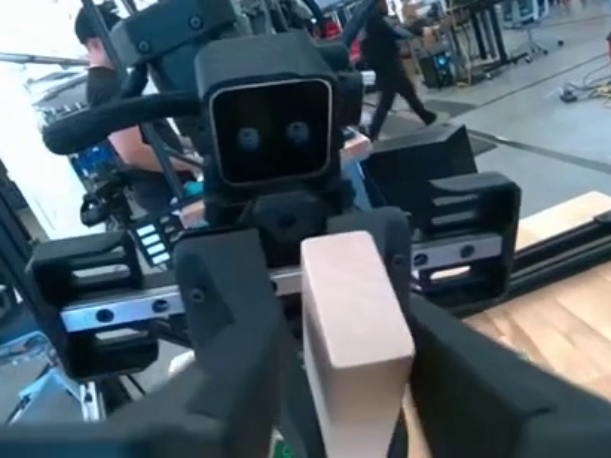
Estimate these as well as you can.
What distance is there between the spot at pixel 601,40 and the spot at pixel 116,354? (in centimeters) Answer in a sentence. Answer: The distance of the spot at pixel 601,40 from the spot at pixel 116,354 is about 614 centimeters.
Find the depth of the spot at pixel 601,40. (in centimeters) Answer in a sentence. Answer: Measured from the camera, the spot at pixel 601,40 is 502 centimeters away.
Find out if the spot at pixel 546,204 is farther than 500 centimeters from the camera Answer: no
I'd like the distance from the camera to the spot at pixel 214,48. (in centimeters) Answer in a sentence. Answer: The spot at pixel 214,48 has a depth from the camera of 18 centimeters.
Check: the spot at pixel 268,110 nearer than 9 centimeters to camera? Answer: no
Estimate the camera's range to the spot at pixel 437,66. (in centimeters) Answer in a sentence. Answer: The depth of the spot at pixel 437,66 is 561 centimeters.
